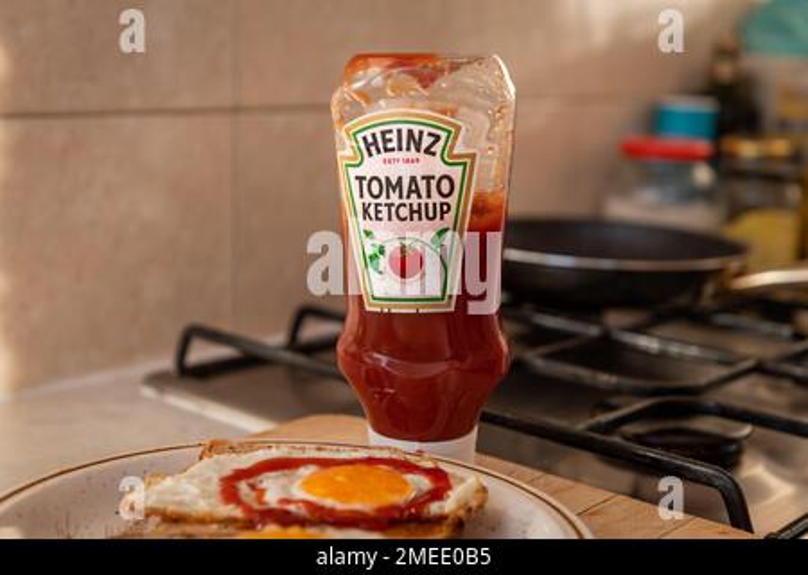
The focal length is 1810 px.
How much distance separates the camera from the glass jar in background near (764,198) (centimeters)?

Looks like 153.0 cm.

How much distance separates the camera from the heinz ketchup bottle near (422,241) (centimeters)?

Looks like 80.1 cm.

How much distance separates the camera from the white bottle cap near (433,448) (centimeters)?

Looks like 83.7 cm.

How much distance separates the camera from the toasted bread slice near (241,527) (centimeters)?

Looks like 73.4 cm.

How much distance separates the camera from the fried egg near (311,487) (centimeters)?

Looks like 75.2 cm.

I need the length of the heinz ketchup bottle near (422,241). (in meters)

Looks like 0.177 m.

